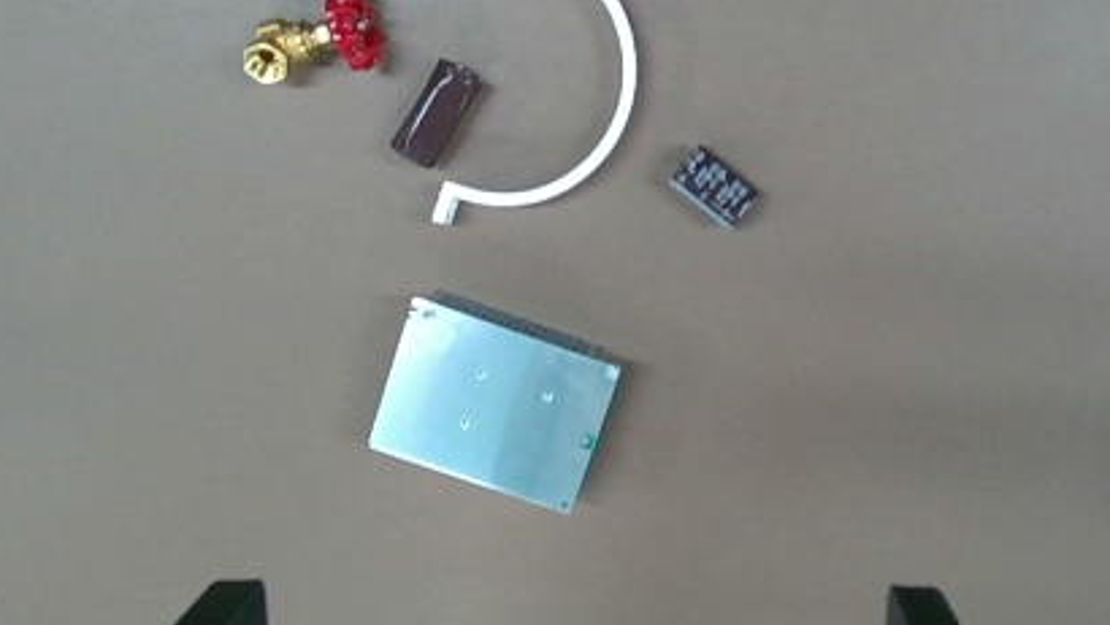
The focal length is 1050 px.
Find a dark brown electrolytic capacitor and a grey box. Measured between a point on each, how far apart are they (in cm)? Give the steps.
Dark brown electrolytic capacitor: at (450, 93), depth ~ 61.2 cm
Grey box: at (499, 399), depth ~ 62.8 cm
Gap in the image plane ~ 18.2 cm
Depth gap = 62.8 - 61.2 = 1.6 cm
Straight-line distance = sqrt(gap in the image plane**2 + depth gap**2) = sqrt(18.2**2 + 1.6**2) = 18.3 cm
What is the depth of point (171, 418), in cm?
67.1
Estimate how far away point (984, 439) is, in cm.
66.2
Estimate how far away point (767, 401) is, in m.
0.661
